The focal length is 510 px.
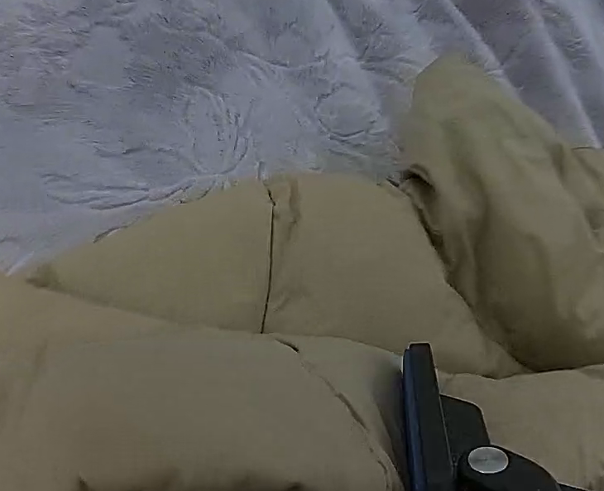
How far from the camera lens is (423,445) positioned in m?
0.086

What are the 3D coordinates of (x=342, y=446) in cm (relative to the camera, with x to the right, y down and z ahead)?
(0.6, 3.4, 8.1)

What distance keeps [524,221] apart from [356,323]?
3.12 inches

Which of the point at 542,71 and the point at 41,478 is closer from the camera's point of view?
the point at 41,478

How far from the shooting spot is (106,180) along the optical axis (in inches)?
7.54

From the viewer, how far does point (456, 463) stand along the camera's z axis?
80 millimetres

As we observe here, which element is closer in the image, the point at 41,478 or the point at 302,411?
the point at 41,478

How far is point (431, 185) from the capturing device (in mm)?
197

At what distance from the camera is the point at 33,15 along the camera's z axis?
20.1 cm

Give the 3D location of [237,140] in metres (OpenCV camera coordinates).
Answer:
(-0.029, -0.045, 0.218)

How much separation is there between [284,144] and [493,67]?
0.516ft

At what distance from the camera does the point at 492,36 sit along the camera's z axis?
0.296 meters

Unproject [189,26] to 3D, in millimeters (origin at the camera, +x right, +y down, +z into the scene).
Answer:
(-57, -104, 228)

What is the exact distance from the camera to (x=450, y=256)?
0.192m

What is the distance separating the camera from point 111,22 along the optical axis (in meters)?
0.214

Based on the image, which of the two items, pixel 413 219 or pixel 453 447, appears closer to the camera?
pixel 453 447

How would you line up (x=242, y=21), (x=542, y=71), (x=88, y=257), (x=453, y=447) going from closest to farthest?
(x=453, y=447)
(x=88, y=257)
(x=242, y=21)
(x=542, y=71)

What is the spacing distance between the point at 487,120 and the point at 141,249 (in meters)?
0.143

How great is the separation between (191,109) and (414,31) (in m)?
0.150

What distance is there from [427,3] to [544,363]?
0.229 meters

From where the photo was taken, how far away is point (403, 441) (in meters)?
0.094

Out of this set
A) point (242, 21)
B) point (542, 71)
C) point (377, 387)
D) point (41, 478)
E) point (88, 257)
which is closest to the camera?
point (41, 478)

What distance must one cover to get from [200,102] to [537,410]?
17.9cm
